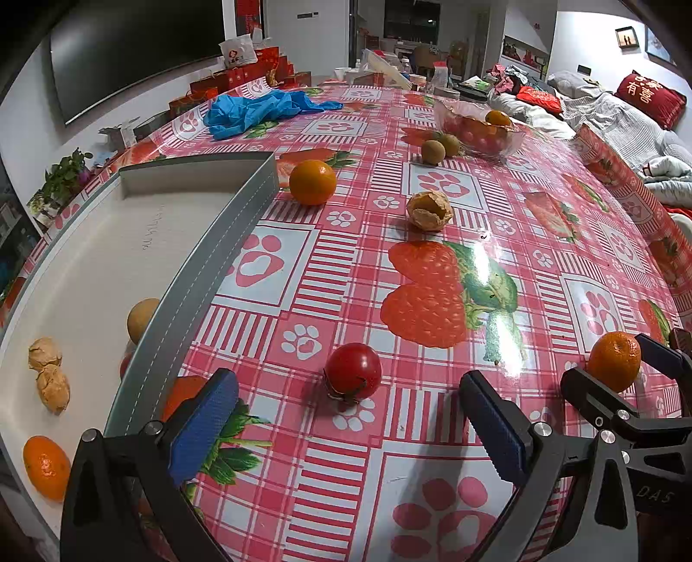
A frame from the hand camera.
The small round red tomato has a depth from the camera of 96 mm.
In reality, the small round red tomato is 23 mm wide.
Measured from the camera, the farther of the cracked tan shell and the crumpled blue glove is the crumpled blue glove.
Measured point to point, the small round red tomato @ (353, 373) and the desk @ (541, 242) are 190 mm apart.
